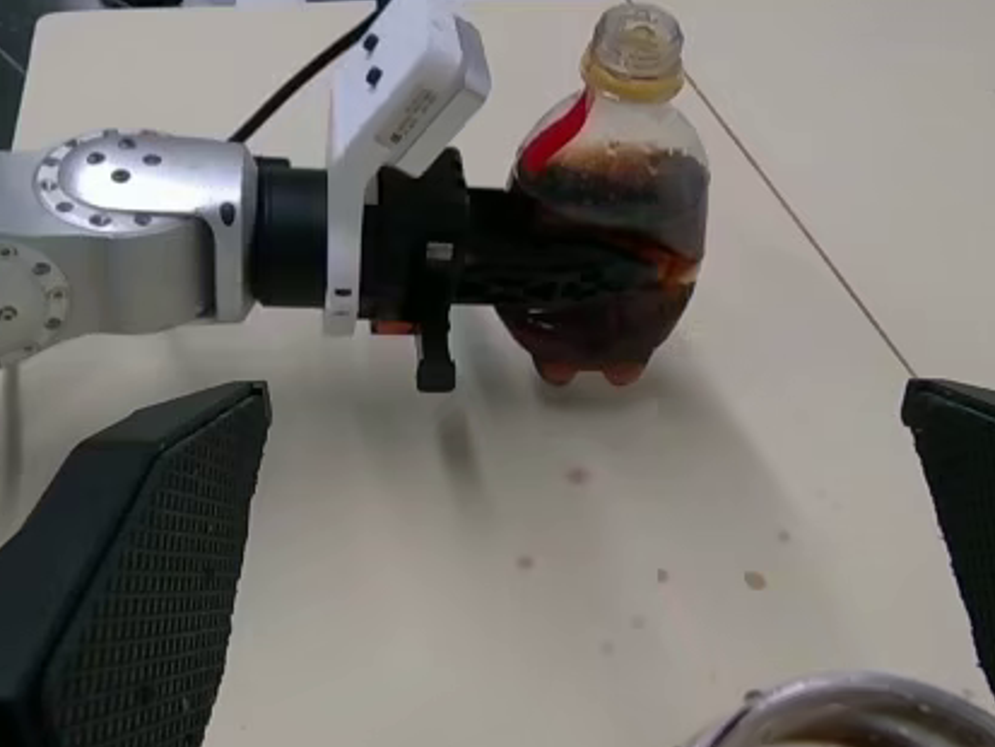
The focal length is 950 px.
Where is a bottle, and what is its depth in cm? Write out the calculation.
Pixel: (613, 165)
Opposite edges: (509, 187), (706, 203)
Size in the image = √((706 − 509)² + (203 − 187)²) = 198 px
Physical size ≈ 6.4 cm
Depth = focal length × physical size / size in the image = 950 × 6.4 / 198 = 30.7 cm
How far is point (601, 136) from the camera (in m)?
0.291
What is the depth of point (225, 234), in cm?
28.4
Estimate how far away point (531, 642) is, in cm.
30.3
